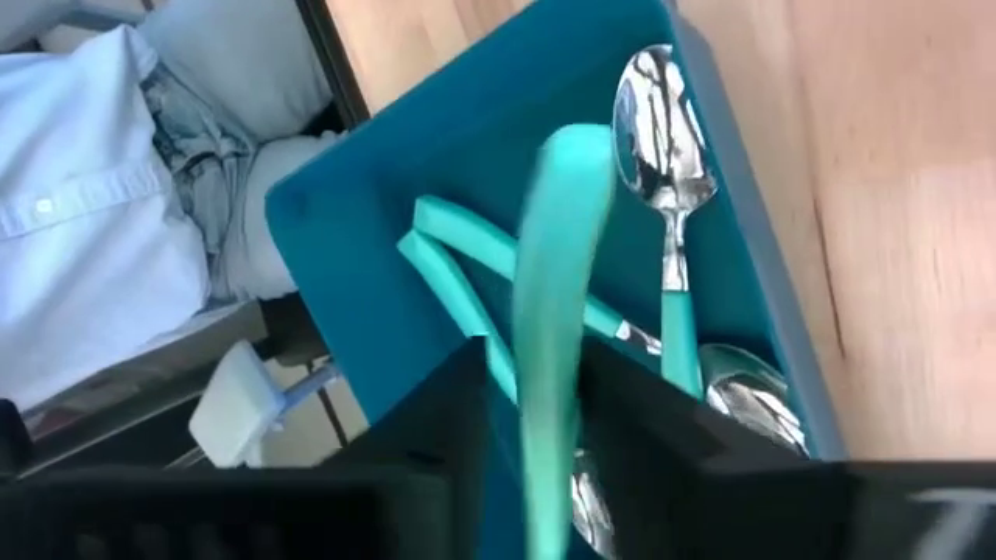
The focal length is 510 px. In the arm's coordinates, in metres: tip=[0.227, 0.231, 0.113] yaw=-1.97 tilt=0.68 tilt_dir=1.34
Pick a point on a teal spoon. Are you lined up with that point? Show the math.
Teal spoon: at (548, 296)
Going straight down, the gripper lands at: (544, 363)
Error right in the picture ≈ 0.001 m
Error up in the picture ≈ 0.017 m
Picture right, in the arm's axes = (cos(yaw), sin(yaw)) = (cos(-1.97), sin(-1.97)) = (-0.389, -0.921)
Picture up, in the arm's axes = (-sin(yaw), cos(yaw)) = (0.921, -0.389)
Move = error right × picture right + error up × picture up = 0.001 × (-0.389, -0.921) + 0.017 × (0.921, -0.389) = (0.015, -0.008) m
Target = tip + move = (0.227, 0.231) + (0.015, -0.008) = (0.242, 0.223) m
Distance to move = √(0.015² + (-0.008)²) = 0.017 m
Lined up (within 0.02 m)? 0.017 < 0.02, so yes
